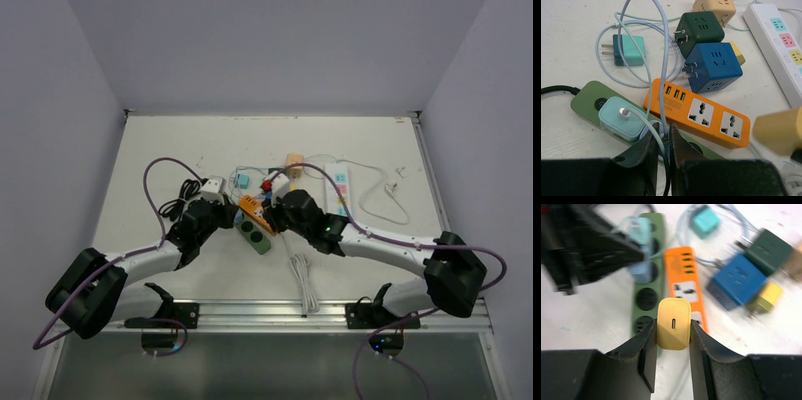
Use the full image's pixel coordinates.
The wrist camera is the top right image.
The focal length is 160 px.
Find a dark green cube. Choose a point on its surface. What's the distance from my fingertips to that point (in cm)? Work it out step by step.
Where the fingertips would meet: pixel (665, 125), depth ≈ 14.8 cm
Dark green cube: pixel (698, 28), depth ≈ 23.9 cm
Forward = object depth - fingertip depth = 23.9 - 14.8 = 9.1 cm
Right of the fingertips ≈ 4.5 cm
Down from the fingertips ≈ -13.1 cm
Straight-line distance = sqrt(forward^2 + right^2 + down^2) = sqrt(9.1^2 + 4.5^2 + (-13.1)^2) = 16.6 cm
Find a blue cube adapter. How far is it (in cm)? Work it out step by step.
Location: (714, 66)
Edges: (688, 75), (735, 56)
Size in the image = sqrt((735 - 688)^2 + (75 - 56)^2) = 51 px
True size ≈ 7.6 cm
Distance from the camera = focal length * true size / size in the image = 160 * 7.6 / 51 = 23.8 cm
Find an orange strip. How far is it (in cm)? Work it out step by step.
Location: (704, 114)
Edges: (696, 135), (711, 101)
Size in the image = sqrt((711 - 696)^2 + (135 - 101)^2) = 37 px
True size ≈ 5.4 cm
Distance from the camera = focal length * true size / size in the image = 160 * 5.4 / 37 = 23.4 cm
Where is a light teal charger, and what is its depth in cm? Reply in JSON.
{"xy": [619, 119], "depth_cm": 14.7}
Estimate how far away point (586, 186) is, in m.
0.036
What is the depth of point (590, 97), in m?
0.187
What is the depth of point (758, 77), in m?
0.320
